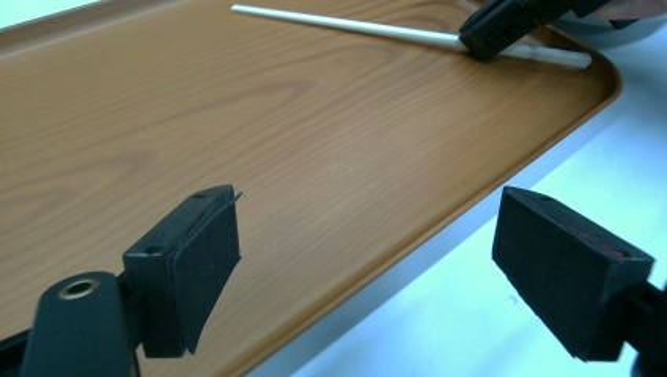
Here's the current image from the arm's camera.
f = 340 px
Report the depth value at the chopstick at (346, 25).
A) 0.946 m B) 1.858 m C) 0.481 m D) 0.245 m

D

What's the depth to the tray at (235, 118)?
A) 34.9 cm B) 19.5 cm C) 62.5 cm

B

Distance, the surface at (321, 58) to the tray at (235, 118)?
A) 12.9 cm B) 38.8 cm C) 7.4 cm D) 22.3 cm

C

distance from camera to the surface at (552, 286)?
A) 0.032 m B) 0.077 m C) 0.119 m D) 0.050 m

B

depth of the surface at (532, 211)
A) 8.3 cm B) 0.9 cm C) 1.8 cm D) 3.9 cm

A

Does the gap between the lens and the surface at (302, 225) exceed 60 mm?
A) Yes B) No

A

